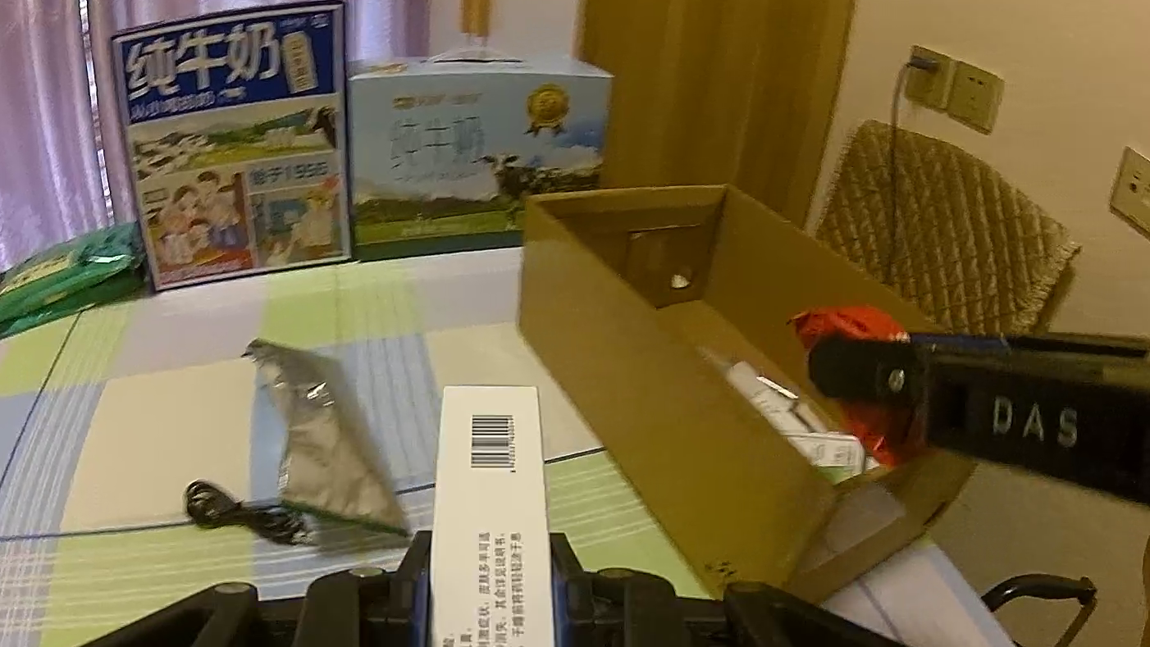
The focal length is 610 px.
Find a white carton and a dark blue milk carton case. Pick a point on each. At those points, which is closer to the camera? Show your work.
White carton: pixel (491, 521), depth ≈ 13.2 cm
Dark blue milk carton case: pixel (237, 143), depth ≈ 51.2 cm
Compare the depths: 13.2 < 51.2
Answer: white carton
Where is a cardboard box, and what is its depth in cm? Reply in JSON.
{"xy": [622, 364], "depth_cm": 38.3}
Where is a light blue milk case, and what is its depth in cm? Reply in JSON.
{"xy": [475, 151], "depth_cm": 59.3}
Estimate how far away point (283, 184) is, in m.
0.556
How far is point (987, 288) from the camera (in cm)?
60.4
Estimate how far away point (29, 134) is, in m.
1.082
